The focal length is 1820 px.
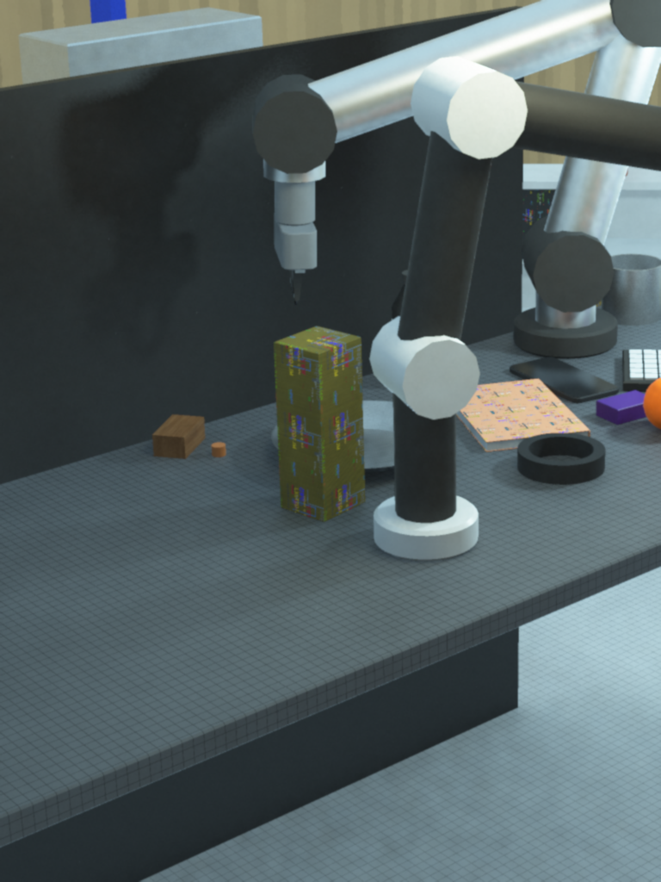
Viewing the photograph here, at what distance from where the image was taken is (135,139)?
249.3 cm

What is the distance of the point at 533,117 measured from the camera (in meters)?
1.792

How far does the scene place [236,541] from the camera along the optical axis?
1969mm

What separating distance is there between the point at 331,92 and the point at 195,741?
1067 millimetres

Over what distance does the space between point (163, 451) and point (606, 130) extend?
0.690 meters

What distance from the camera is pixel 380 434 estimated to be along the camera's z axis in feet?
7.339

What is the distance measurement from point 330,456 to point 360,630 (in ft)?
0.915

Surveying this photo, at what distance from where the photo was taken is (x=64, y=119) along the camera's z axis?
7.924ft

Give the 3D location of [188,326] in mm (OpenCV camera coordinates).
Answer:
(-207, -166, 2636)

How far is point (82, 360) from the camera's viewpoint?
2.538m

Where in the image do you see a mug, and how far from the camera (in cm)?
(634, 289), 259.3 cm

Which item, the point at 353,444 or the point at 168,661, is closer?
the point at 168,661

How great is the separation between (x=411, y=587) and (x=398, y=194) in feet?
3.621

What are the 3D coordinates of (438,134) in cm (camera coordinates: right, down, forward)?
(10.6, -30.2, 179.0)

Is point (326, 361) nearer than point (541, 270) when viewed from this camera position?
Yes

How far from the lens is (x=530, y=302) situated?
3.955 m

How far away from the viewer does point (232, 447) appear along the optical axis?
222.3cm

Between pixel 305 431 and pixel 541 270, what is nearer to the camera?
pixel 305 431
